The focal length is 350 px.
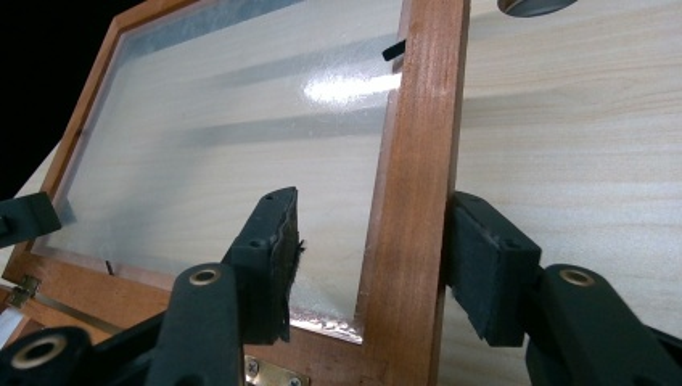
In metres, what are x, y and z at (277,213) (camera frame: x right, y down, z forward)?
(-0.016, 0.005, 0.090)

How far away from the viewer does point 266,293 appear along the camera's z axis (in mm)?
74

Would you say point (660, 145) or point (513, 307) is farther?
point (660, 145)

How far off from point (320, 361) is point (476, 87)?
0.537 ft

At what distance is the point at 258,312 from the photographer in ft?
0.246

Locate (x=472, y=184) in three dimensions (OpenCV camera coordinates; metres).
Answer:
(0.060, -0.004, 0.160)

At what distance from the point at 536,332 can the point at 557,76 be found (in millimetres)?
150

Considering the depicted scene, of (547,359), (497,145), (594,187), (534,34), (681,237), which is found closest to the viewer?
(547,359)

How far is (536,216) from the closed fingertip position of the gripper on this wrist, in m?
0.075

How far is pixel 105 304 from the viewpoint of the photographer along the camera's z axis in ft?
0.513

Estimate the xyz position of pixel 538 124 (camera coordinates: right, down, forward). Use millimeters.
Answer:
(92, -32, 161)

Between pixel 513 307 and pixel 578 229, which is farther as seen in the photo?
pixel 578 229

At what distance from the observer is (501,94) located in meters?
0.180

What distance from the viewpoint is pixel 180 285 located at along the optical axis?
65 millimetres

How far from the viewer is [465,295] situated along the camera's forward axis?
83 millimetres

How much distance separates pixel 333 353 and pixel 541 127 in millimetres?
138

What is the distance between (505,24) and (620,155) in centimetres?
10.9

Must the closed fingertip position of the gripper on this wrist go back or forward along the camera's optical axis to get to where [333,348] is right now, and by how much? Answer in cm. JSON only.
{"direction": "back", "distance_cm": 2.6}

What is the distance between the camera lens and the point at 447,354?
12.7 cm

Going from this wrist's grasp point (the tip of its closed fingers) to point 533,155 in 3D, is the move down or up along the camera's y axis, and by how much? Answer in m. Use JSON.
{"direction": "up", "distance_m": 0.023}

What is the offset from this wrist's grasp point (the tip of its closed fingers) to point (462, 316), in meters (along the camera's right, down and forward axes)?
(0.037, 0.040, 0.019)

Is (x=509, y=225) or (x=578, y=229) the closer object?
(x=509, y=225)

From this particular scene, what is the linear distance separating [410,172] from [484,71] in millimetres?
129

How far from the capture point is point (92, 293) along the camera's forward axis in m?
0.166

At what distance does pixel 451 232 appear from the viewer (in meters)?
0.090

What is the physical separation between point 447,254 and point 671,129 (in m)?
0.117

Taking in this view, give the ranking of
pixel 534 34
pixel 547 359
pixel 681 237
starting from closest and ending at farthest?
pixel 547 359, pixel 681 237, pixel 534 34
